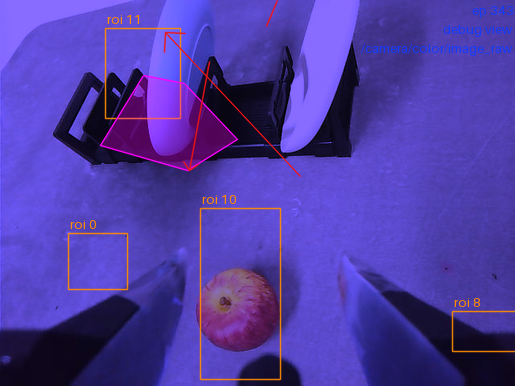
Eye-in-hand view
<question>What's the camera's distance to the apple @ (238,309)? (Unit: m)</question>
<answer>0.306</answer>
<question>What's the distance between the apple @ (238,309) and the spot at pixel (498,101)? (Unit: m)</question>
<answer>0.335</answer>
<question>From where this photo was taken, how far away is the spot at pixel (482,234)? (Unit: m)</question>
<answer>0.325</answer>
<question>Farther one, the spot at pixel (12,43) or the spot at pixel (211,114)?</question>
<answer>spot at pixel (12,43)</answer>
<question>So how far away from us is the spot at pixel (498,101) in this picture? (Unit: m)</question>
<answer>0.377</answer>
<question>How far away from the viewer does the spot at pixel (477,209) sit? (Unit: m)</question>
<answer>0.337</answer>
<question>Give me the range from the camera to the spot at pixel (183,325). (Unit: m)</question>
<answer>0.387</answer>
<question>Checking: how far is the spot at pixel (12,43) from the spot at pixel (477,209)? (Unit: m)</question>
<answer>1.016</answer>
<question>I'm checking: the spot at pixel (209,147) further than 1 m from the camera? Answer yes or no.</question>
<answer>No.</answer>
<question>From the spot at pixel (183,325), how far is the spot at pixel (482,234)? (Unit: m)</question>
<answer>0.305</answer>
